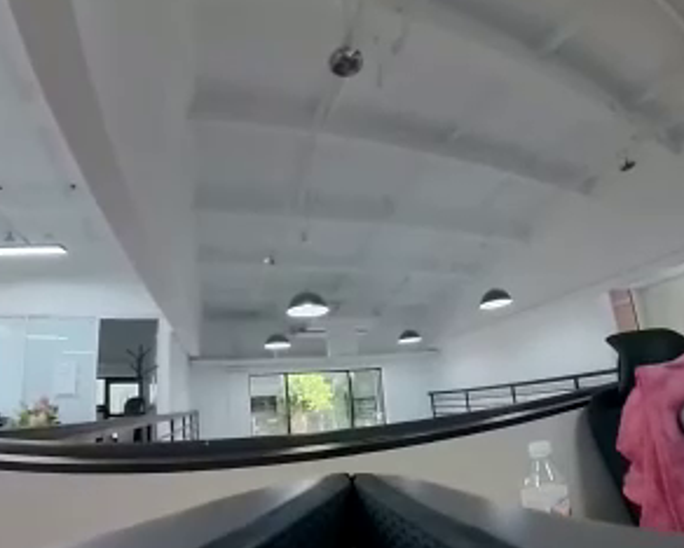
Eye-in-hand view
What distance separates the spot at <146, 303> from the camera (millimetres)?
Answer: 4338 millimetres or so.
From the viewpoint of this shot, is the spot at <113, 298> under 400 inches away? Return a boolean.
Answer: True
